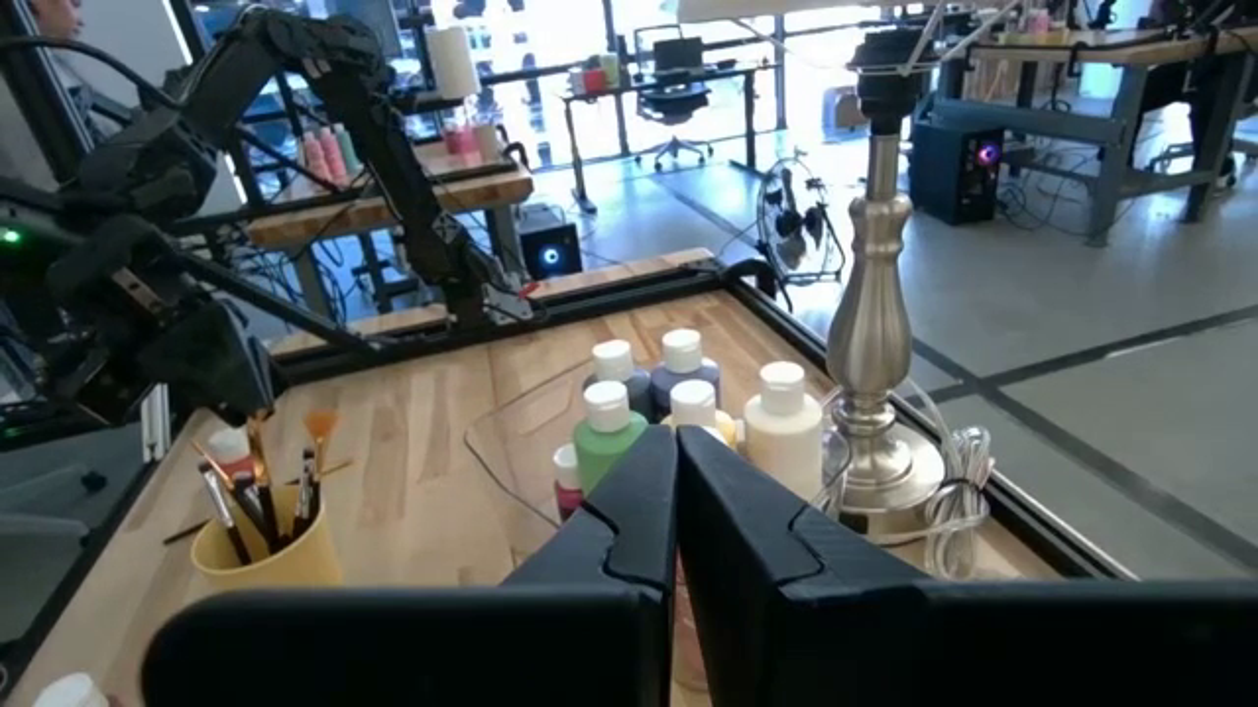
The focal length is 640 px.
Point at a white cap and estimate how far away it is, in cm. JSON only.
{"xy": [610, 419], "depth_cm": 39.2}
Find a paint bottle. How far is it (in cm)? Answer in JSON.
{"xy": [683, 366], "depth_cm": 44.4}
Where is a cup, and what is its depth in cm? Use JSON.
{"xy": [303, 566], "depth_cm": 40.9}
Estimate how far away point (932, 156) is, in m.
3.247
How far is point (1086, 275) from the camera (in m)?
2.658
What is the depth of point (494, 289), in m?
0.864
